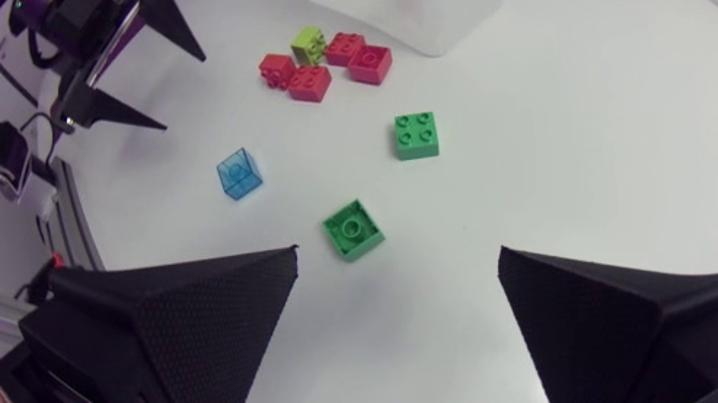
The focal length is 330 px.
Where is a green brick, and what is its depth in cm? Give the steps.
Location: (354, 233)
Edge pixels: (333, 245), (370, 219)
Size in the image = sqrt((370 - 333)^2 + (245 - 219)^2) = 45 px
True size: about 3.3 cm
Depth = focal length * true size / size in the image = 330 * 3.3 / 45 = 24.2 cm
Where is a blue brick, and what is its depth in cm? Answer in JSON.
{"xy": [238, 172], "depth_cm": 26.3}
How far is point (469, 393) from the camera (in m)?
0.184
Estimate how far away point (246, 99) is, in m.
0.327
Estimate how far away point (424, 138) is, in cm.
25.1
